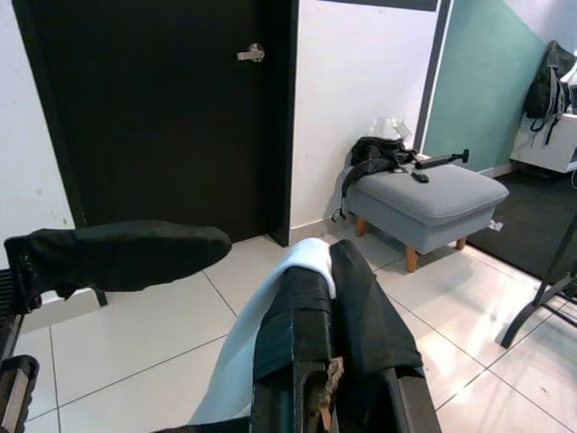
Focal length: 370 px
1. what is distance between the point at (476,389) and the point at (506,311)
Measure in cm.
40.9cm
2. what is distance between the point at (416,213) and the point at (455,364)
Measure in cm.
49.8cm
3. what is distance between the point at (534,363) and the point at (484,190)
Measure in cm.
62.9cm
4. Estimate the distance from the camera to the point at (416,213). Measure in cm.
129.7cm
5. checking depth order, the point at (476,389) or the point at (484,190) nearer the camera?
The point at (476,389)
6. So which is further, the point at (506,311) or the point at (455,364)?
The point at (506,311)
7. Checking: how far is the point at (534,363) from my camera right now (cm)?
109.3cm
